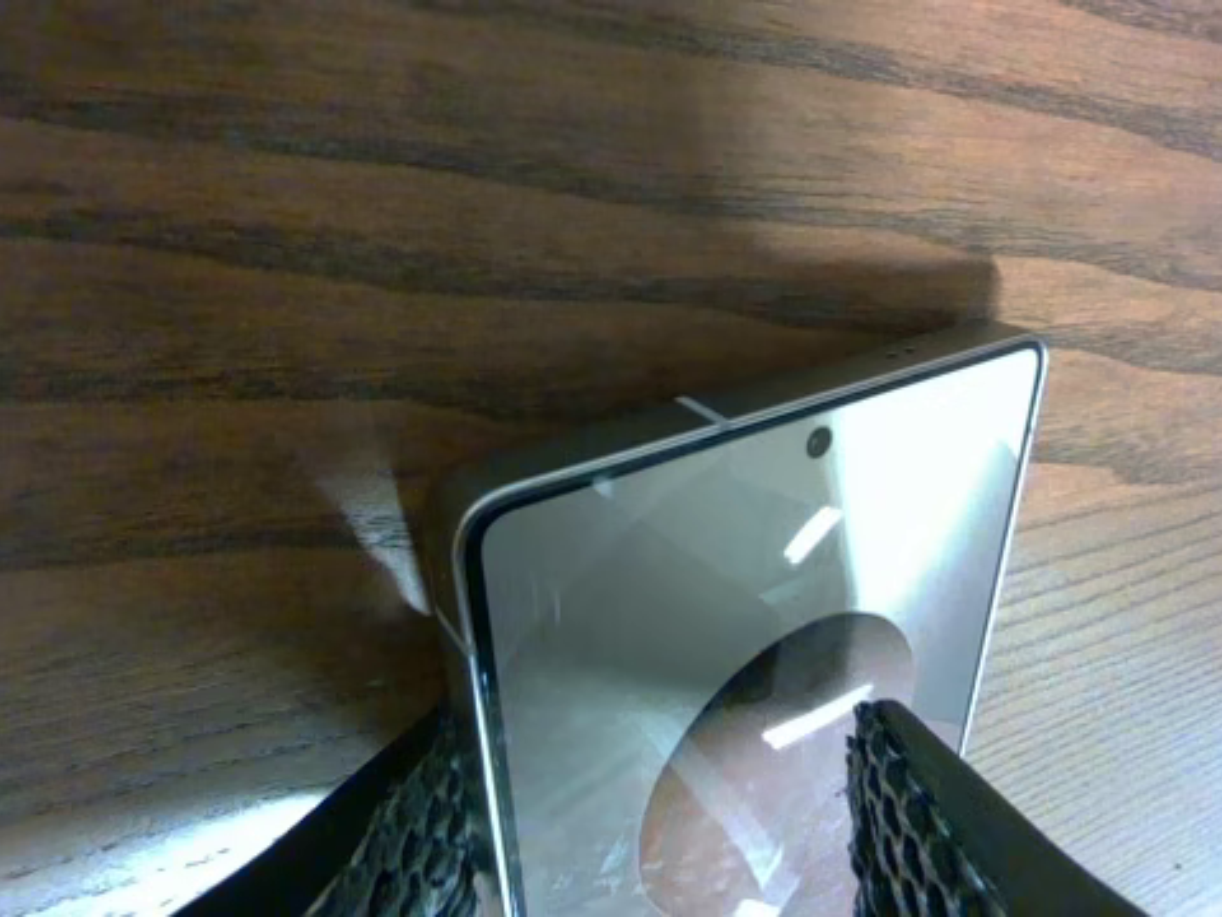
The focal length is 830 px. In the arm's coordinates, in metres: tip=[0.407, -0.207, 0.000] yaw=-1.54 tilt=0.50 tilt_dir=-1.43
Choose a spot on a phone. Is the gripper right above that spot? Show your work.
Phone: pixel (719, 564)
Going straight down, the gripper lands at: (640, 752)
Gap right in the picture ≈ 0.005 m
Gap up in the picture ≈ 0.027 m
Picture right, in the arm's axes = (cos(yaw), sin(yaw)) = (cos(-1.54), sin(-1.54)) = (0.031, -1.000)
Picture up, in the arm's axes = (-sin(yaw), cos(yaw)) = (1.000, 0.031)
Move = gap right * picture right + gap up * picture up = 0.005 * (0.031, -1.000) + 0.027 * (1.000, 0.031) = (0.027, -0.004) m
New position = tip + move = (0.407, -0.207) + (0.027, -0.004) = (0.434, -0.211) m
Length of the move = sqrt(0.027^2 + (-0.004)^2) = 0.027 m
Lined up (within 0.02 m)? 0.027 >= 0.02, so no
